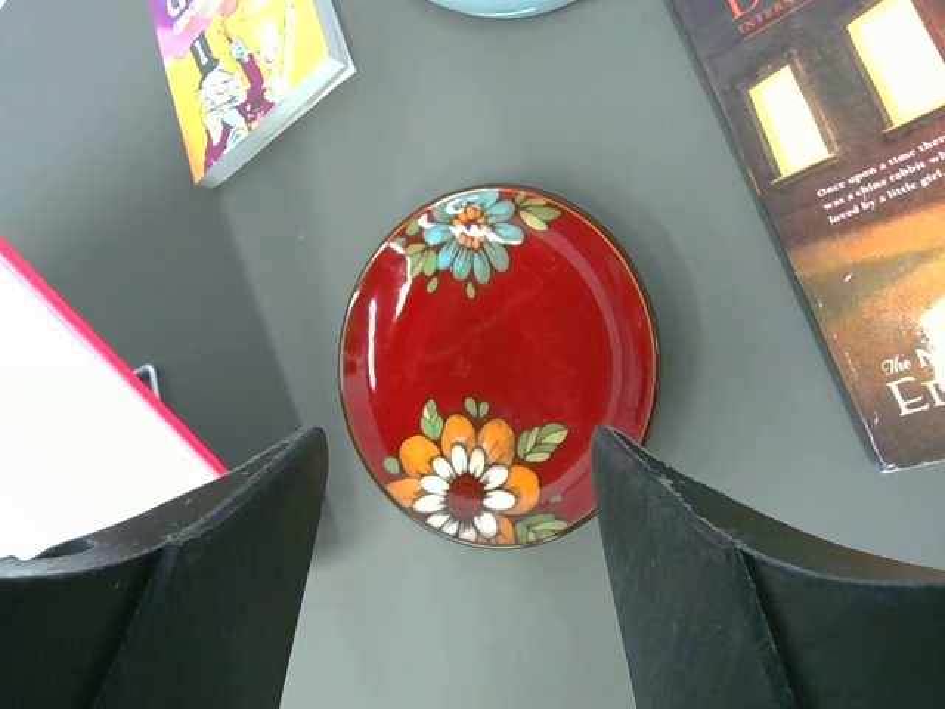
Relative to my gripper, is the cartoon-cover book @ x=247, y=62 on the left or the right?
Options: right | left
left

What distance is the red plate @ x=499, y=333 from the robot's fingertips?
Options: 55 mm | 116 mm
116 mm

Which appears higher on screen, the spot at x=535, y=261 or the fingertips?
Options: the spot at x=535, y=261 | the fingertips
the spot at x=535, y=261

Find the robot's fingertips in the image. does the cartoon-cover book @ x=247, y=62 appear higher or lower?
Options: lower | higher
higher

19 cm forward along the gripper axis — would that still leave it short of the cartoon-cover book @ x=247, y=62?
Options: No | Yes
Yes

